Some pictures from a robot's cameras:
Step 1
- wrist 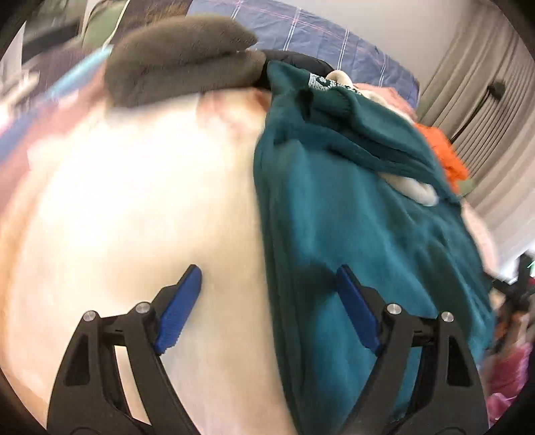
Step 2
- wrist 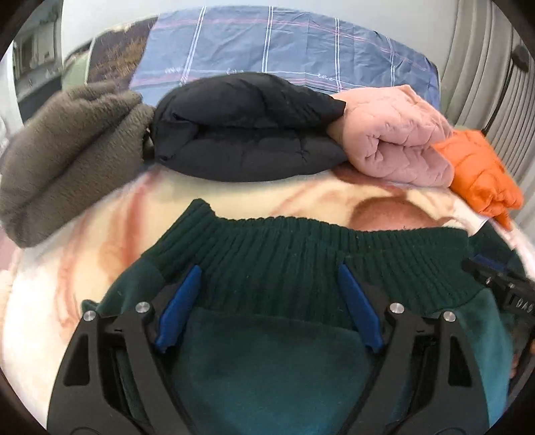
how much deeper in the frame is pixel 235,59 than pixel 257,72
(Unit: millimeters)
~431 millimetres
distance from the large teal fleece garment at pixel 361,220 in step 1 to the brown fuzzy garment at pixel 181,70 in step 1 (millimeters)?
~310 millimetres
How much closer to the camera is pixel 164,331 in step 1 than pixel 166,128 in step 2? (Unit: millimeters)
102 millimetres
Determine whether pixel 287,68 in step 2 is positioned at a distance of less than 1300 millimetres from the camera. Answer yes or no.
yes
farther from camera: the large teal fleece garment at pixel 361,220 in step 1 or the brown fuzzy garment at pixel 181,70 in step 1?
the brown fuzzy garment
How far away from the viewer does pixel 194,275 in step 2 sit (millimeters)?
~103 millimetres
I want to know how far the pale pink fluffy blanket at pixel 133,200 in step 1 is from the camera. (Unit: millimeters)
~135 millimetres
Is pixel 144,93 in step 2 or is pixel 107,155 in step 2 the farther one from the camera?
pixel 144,93 in step 2
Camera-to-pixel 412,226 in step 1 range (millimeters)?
~151 millimetres
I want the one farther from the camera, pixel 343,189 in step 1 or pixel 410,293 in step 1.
pixel 343,189 in step 1
